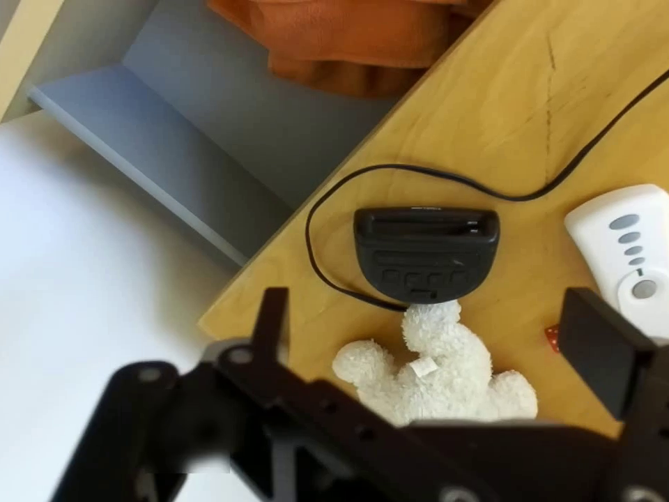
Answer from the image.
Q: Taking depth into account, what's the distance between the clock radio seen at (426,243) and pixel (626,440)?
A: 260mm.
Q: How far is the white plush bear seen at (433,376) located from pixel (103,464)?
A: 318mm.
Q: Give me the range from the camera to pixel (17,390).
A: 387mm.
Q: Quick one: depth of pixel (103,464)?
A: 83mm.
Q: I'd like the distance from the camera to the clock radio seen at (426,243).
A: 338mm.
Q: Give me the depth of pixel (626,440).
A: 81mm.
Q: Is pixel (458,386) out past 800mm from the camera? Write 1 for yes and 0 for no.
A: 0
Q: Camera-to-white plush bear seen at (433,376) range?
A: 375mm.
